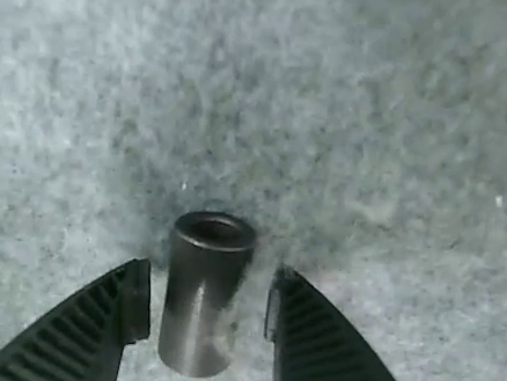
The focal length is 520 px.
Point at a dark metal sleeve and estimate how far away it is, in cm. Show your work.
Pixel: (204, 307)
Endpoints: (183, 375), (219, 212)
Span in the image = √((219 − 183)² + (375 − 212)²) = 167 px
Physical span ≈ 3.9 cm
Distance from the camera = focal length × physical span ÷ span in the image = 520 × 3.9 ÷ 167 = 12.1 cm
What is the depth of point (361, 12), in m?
0.102
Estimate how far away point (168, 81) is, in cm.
10.9
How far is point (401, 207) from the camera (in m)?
0.118
